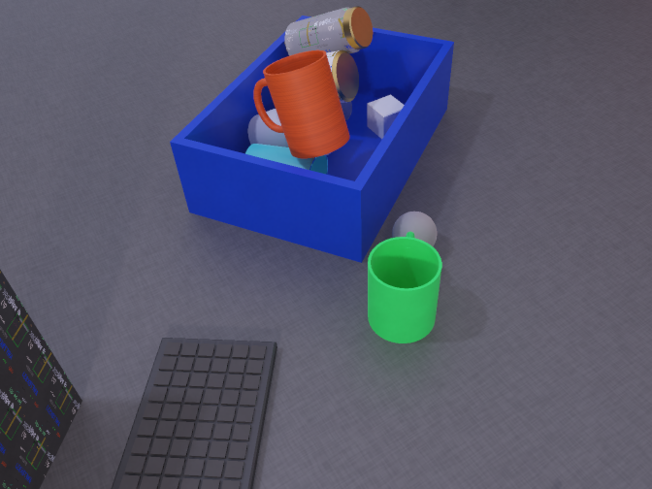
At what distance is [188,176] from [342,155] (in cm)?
24.6

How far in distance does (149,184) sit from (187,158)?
152mm

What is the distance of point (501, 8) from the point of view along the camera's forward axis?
128.3cm

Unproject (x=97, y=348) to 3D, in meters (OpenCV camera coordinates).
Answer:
(-0.259, 0.119, 0.713)

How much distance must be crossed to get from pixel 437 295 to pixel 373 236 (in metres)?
0.161

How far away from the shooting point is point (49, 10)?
53.49 inches

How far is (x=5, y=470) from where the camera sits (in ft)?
1.791

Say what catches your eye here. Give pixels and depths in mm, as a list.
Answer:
- jar (331, 32): 893 mm
- mug (403, 305): 648 mm
- block (382, 114): 938 mm

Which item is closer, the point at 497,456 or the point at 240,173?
the point at 497,456

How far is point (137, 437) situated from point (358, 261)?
1.085 ft

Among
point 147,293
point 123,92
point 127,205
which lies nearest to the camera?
point 147,293

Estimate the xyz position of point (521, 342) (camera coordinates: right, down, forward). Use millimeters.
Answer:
(221, 110, 688)

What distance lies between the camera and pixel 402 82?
1.014 m

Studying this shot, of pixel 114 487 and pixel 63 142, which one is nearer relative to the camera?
pixel 114 487

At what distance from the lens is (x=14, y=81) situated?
1.149 m

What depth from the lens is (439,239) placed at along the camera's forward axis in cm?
81.0

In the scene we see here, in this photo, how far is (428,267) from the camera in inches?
27.34

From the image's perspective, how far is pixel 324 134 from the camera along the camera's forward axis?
76.8 cm
